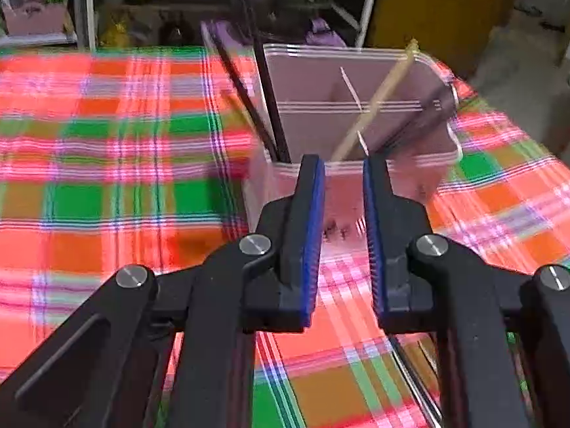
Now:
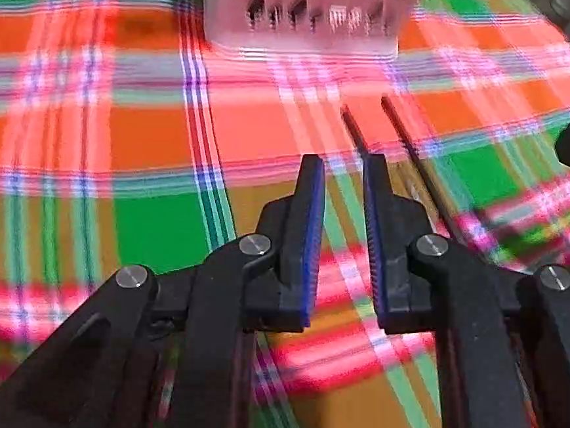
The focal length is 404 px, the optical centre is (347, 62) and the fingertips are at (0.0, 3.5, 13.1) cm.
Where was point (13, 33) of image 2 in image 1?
[87, 250]
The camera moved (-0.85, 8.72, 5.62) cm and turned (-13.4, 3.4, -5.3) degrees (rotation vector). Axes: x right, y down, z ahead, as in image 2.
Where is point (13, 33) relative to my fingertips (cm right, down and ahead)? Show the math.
In image 1: (87, 250)
Lens distortion: too large to triangulate
Estimated depth ~ 19.4 cm
Right of the camera ~ -21.6 cm
Down from the camera ~ -1.8 cm
Offset = (right, down, depth) - fingertips = (-21.6, -1.8, 19.4) - (0.0, 3.5, 13.1) = (-21.6, -5.3, 6.3) cm
Between the fingers? no
